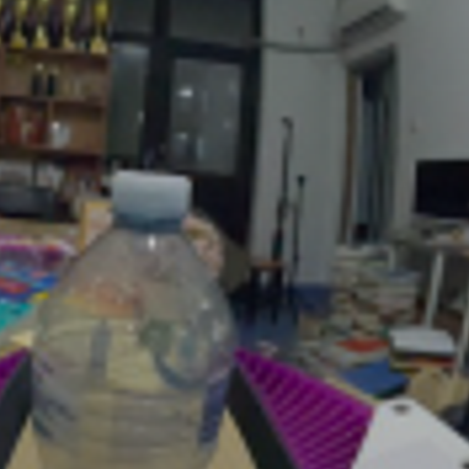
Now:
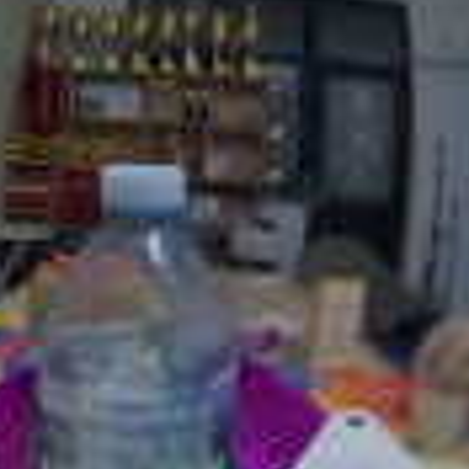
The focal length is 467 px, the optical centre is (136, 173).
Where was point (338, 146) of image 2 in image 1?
[182, 121]
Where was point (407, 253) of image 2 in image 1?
[254, 224]
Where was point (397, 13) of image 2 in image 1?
out of view
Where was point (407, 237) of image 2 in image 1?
[252, 209]
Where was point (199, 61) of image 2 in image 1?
[50, 37]
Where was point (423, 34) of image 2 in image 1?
[276, 19]
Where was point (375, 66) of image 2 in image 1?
[225, 48]
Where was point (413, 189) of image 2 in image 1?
[257, 164]
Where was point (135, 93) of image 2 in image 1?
out of view
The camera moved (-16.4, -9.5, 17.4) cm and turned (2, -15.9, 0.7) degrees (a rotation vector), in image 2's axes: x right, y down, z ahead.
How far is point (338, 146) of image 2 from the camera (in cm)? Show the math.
In image 1: (182, 121)
Lens distortion: too large to triangulate
Depth ≈ 337.1 cm
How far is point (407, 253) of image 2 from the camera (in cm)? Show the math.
In image 1: (254, 224)
Lens distortion: too large to triangulate
Depth ≈ 326.2 cm
